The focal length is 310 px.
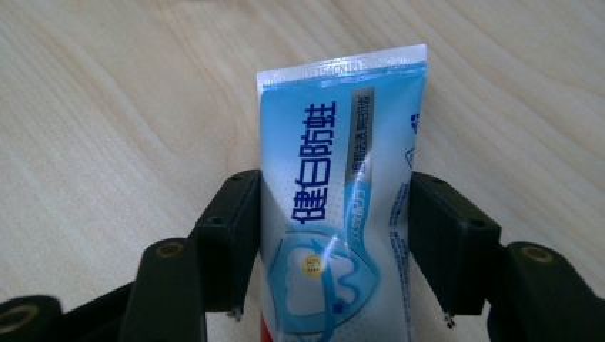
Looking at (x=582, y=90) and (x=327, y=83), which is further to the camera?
(x=582, y=90)

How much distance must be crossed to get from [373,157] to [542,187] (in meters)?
0.078

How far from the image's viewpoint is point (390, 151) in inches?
3.31

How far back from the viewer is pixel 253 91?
0.391ft

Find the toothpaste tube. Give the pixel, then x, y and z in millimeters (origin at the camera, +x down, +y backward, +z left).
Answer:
(340, 207), at (9, -80, -10)

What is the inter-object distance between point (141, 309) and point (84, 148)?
0.295 feet

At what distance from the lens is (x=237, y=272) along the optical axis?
71mm

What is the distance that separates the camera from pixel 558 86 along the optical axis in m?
0.122

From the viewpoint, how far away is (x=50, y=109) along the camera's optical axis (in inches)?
4.60

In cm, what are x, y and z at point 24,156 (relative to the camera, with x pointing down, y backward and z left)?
(-0.5, -11.3, 10.2)

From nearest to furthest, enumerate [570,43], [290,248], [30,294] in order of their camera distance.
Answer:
[290,248], [30,294], [570,43]

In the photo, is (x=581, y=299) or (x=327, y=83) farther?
(x=327, y=83)

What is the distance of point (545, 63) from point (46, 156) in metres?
0.196

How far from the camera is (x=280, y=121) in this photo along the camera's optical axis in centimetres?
8.6

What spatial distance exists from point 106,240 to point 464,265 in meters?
0.112

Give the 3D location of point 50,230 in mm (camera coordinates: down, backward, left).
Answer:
(21, -109, 89)

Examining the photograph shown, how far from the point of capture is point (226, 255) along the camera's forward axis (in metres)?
0.067

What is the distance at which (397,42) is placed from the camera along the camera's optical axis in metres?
0.124
